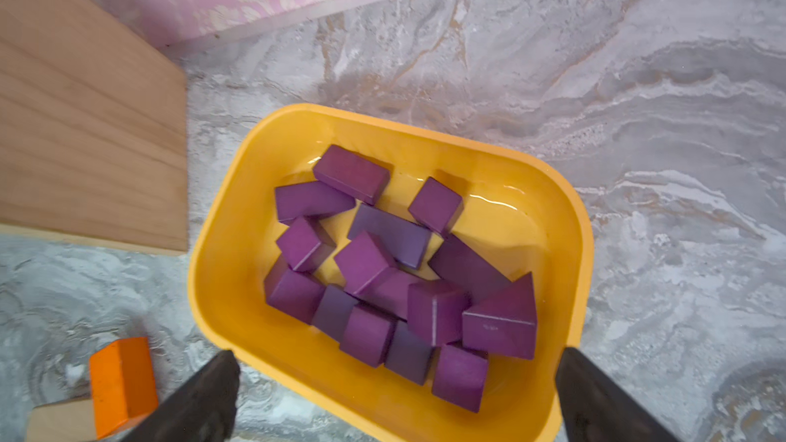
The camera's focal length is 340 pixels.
(1) How much further along its pointing direction must the tool tip go to reach the level of the yellow storage bin near (523, 223) in centimeters? Reply in plain English.
Solution: The yellow storage bin near (523, 223) is 14.7 centimeters ahead.
(2) Depth reading at the purple brick near (346, 171) in centimeters? Reply in plain English.
Solution: The camera is 28.0 centimeters from the purple brick near (346, 171).
(3) Sideways, where's the yellow storage bin near (523, 223) compared to the fingertips in centimeters? Reply in plain English.
Solution: It comes to 9.6 centimeters right.
(4) Where's the purple brick near (346, 171) relative to the claw, left or right? Reply in plain English.
Solution: It's left for the purple brick near (346, 171).
